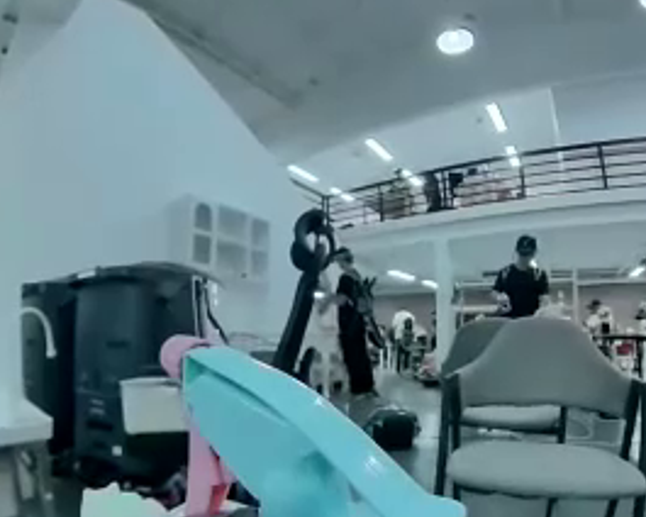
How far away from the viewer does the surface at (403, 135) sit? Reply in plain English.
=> The z-distance from the camera to the surface at (403, 135) is 728.9 cm.
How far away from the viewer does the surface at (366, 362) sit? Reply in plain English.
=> The z-distance from the camera to the surface at (366, 362) is 409.8 cm.
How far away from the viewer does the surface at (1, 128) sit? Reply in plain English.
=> The z-distance from the camera to the surface at (1, 128) is 138.8 cm.
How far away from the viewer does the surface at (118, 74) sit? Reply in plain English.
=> The z-distance from the camera to the surface at (118, 74) is 254.7 cm.
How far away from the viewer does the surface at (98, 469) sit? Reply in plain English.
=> The z-distance from the camera to the surface at (98, 469) is 129.6 cm.
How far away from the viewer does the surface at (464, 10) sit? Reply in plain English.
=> The z-distance from the camera to the surface at (464, 10) is 503.1 cm.
